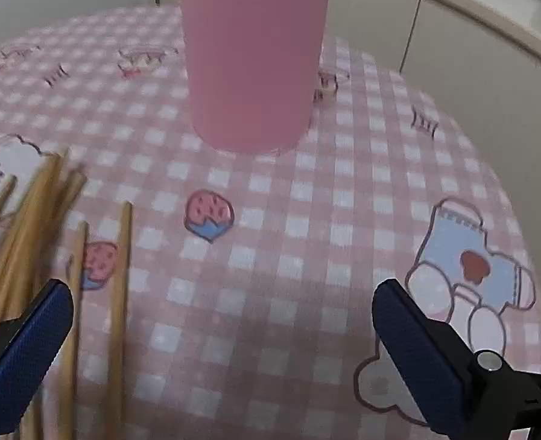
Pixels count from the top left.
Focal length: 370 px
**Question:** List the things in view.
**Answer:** Pink cylinder, thin wooden sticks, checked tablecloth, dark gripper fingers

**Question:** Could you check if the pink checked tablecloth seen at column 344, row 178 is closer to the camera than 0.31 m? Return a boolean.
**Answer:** true

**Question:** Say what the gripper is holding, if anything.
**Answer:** Nothing

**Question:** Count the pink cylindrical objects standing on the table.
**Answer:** There is one pink cylindrical object.

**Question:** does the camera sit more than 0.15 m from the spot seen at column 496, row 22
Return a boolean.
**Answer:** true

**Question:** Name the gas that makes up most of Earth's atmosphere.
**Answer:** Nitrogen

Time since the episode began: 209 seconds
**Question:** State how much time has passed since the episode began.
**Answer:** 209 seconds

